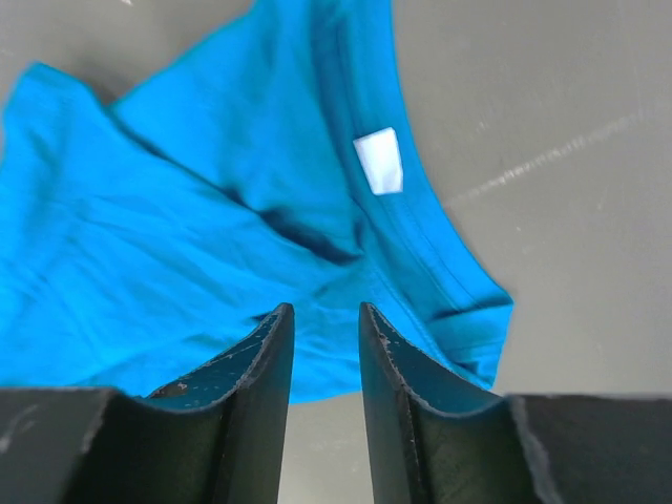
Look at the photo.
<question>So how far away from us is pixel (40, 162) in this picture in m?</question>
<answer>Roughly 0.179 metres</answer>
<question>Of the two, pixel (91, 297) and pixel (290, 147), which one is farther back?</question>
<answer>Pixel (91, 297)</answer>
<question>Depth estimate for pixel (168, 205), please. [m]</question>
<answer>Roughly 0.184 metres</answer>
<question>Which one is deeper in the image, pixel (417, 417) or pixel (428, 240)?</question>
<answer>Pixel (428, 240)</answer>
<question>What's the depth of pixel (506, 66) in this frame in m?</question>
<answer>Roughly 0.167 metres</answer>
<question>How far is pixel (428, 240) located from pixel (506, 66) in m?</question>
<answer>Roughly 0.079 metres</answer>
